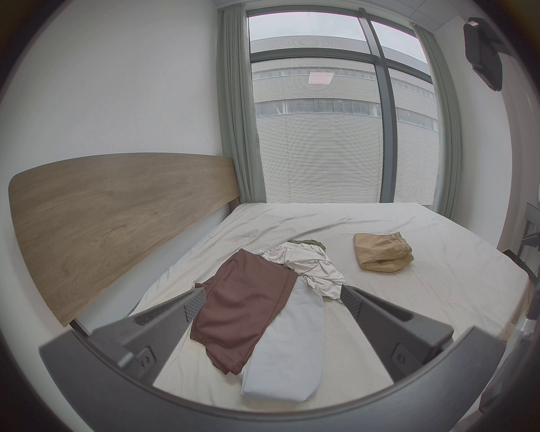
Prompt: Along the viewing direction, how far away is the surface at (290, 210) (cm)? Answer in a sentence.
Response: The camera sees the surface at (290, 210) at a depth of 117.7 centimeters.

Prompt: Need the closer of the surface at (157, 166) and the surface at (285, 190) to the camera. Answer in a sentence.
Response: Between the surface at (285, 190) and the surface at (157, 166), the nearer to the camera turns out to be the surface at (157, 166).

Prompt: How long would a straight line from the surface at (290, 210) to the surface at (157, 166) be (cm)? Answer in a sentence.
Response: The distance separating the surface at (290, 210) and the surface at (157, 166) is roughly 94.4 centimeters.

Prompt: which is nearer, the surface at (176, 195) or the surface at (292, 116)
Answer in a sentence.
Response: In the comparison between the surface at (176, 195) and the surface at (292, 116), the closer to the camera is the surface at (176, 195).

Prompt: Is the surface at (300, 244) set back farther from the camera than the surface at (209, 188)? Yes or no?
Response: No.

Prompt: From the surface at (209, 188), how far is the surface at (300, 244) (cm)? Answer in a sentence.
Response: Measured in 3D, the distance from the surface at (209, 188) to the surface at (300, 244) is 69.8 centimeters.

